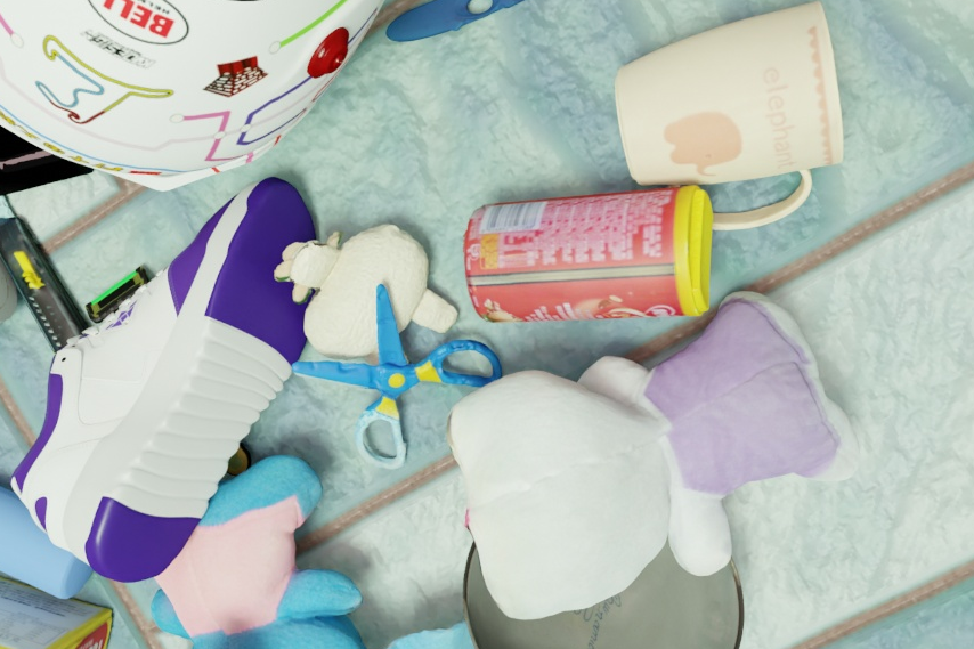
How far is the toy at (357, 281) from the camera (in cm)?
60.6
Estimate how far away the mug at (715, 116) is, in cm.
55.1
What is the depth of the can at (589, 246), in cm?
56.0
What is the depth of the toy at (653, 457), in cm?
54.6
